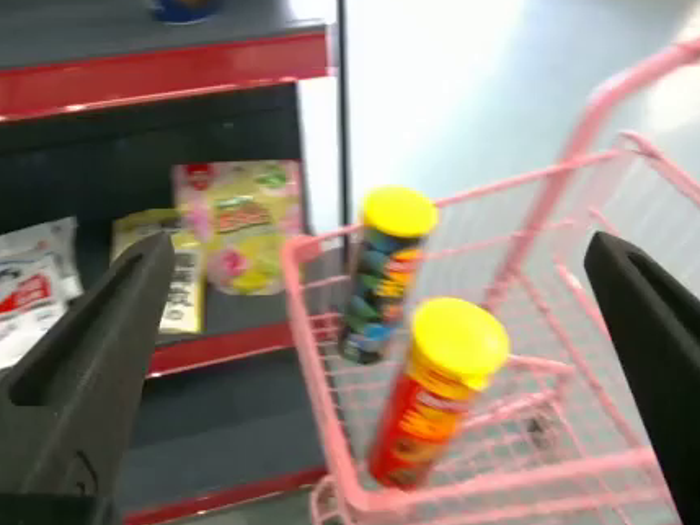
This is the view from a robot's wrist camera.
Looking through the camera, point column 155, row 463 is about 102.7 cm away.
Relative to the camera, point column 64, row 199 sits at a depth of 87.8 cm.
Taking point column 389, row 222 as the reference, point column 421, row 154 is farther away by 163.3 cm.
The camera sees the yellow lid at column 400, row 212 at a depth of 49.4 cm.
In this photo, of point column 271, row 74 and point column 392, row 175, the one closer to the camera is point column 271, row 74.
In this image, the depth of point column 540, row 118 is roughly 230.1 cm.
Measured in 3D, the distance from the yellow lid at column 400, row 212 to point column 392, row 175 is 154.8 cm.
